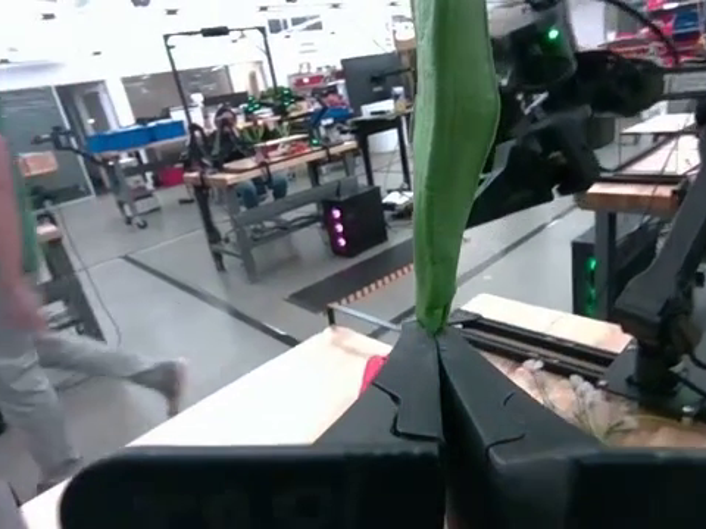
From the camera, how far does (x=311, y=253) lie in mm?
4078

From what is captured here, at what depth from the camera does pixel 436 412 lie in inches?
2.60

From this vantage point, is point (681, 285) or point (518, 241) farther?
point (518, 241)

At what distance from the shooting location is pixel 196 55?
4.871 m

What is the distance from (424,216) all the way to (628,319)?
604 mm

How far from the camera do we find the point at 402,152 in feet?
16.100

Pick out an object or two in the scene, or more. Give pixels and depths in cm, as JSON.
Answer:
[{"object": "tulip stem", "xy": [452, 163], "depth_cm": 10.0}]

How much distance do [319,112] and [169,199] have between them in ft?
9.114

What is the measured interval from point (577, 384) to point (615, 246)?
4.085 ft

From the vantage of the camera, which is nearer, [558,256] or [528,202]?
[528,202]

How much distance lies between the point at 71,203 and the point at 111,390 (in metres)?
3.984

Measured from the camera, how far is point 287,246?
4352 mm

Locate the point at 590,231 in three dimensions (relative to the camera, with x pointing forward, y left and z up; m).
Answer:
(2.141, -1.114, 0.156)

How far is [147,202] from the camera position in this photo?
5.926 metres

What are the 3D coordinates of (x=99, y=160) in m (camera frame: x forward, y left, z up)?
(5.565, 2.824, 1.163)

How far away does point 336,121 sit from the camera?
14.507 feet

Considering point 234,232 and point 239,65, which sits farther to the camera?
point 239,65

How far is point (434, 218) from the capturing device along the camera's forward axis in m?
0.102
